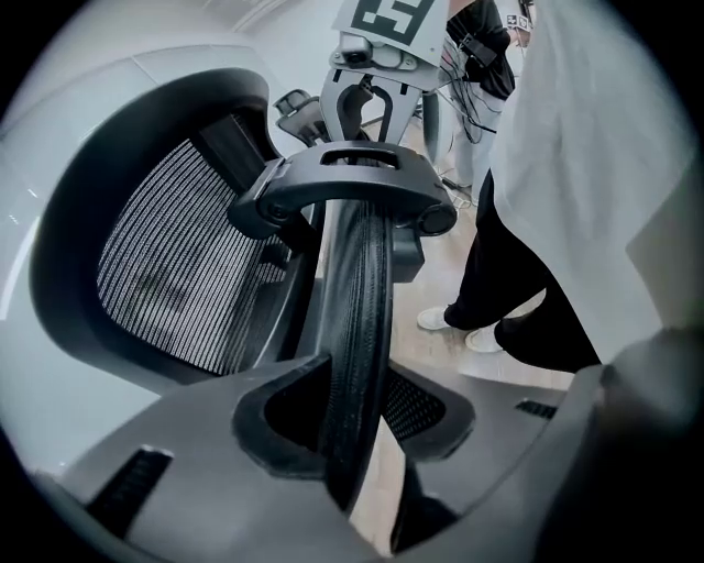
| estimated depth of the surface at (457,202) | 106 centimeters |
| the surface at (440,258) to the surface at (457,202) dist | 53 centimeters |
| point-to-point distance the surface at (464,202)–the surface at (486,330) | 92 centimeters |
